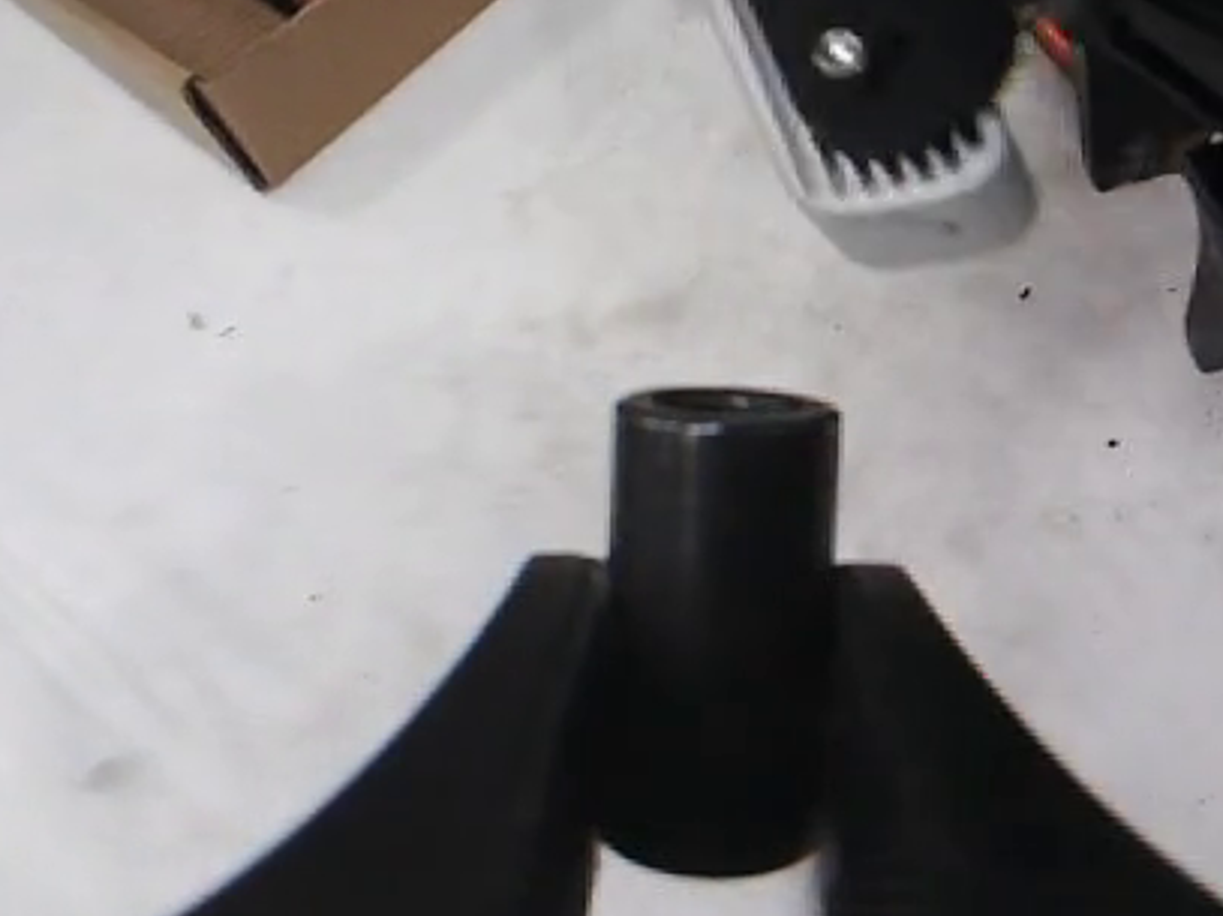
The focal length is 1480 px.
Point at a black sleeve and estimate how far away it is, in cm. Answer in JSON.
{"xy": [728, 629], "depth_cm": 10.8}
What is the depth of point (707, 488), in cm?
10.8
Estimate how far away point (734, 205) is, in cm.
33.5
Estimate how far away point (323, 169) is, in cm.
36.9
